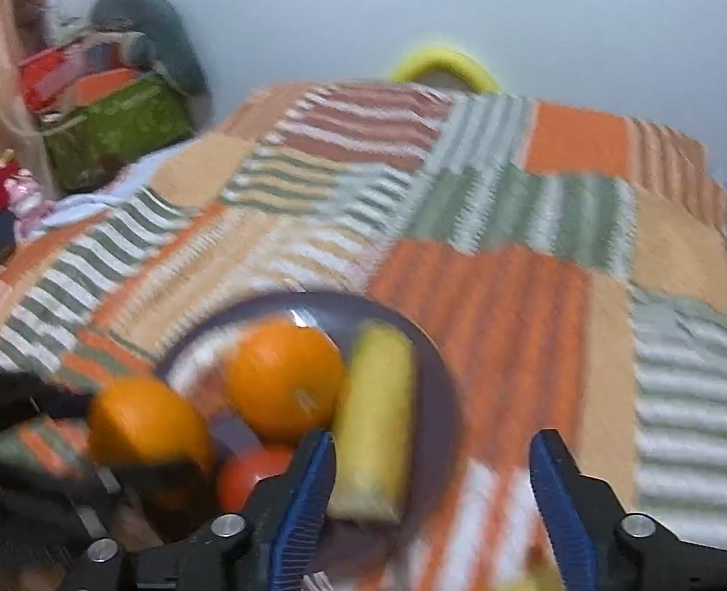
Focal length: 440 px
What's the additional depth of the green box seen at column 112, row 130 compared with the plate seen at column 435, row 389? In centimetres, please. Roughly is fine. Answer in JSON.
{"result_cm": 103}
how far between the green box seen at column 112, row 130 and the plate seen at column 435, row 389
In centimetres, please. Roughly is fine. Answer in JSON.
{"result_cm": 151}
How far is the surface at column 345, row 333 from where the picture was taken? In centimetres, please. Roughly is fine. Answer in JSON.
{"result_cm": 28}
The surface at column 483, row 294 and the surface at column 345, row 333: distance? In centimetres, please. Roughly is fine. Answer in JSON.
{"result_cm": 10}
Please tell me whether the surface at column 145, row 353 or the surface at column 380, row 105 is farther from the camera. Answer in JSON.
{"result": "surface at column 380, row 105"}
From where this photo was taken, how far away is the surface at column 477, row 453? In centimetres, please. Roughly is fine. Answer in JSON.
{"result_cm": 22}
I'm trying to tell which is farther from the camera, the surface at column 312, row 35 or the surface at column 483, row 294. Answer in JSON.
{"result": "surface at column 312, row 35"}
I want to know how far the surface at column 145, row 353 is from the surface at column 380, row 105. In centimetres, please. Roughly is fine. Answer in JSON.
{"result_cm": 42}
